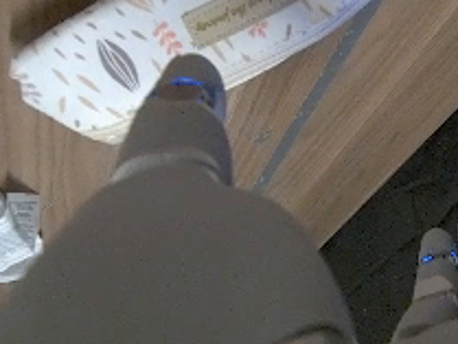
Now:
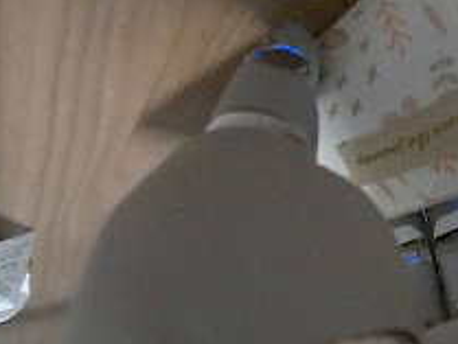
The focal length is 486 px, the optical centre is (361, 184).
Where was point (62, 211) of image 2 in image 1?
[57, 172]
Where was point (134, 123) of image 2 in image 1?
hidden
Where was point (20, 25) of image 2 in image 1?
[5, 1]
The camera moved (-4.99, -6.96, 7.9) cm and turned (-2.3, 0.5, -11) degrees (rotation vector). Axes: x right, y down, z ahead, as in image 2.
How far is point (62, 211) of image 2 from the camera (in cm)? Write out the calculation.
Same point in image 1: (57, 172)
Lens distortion: small
Without the rotation = (57, 172) rotated by (2.3, -0.5, 11) degrees = (60, 94)
Parallax in y = 94 − 211 = -117 px
Pixels from centre = 94 − 184 = -90 px
Depth = (focal length × move down − pixels from centre × move ahead) ÷ parallax = (486 × (-6.96) − (-90) × 7.9) ÷ (-117) = (-3382.56 − (-711)) ÷ (-117) = -2671.56 ÷ (-117) = 22.8 cm
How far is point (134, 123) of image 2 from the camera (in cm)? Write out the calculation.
Same point in image 1: hidden, so can't triangulate
Estimated depth ≈ 17.8 cm
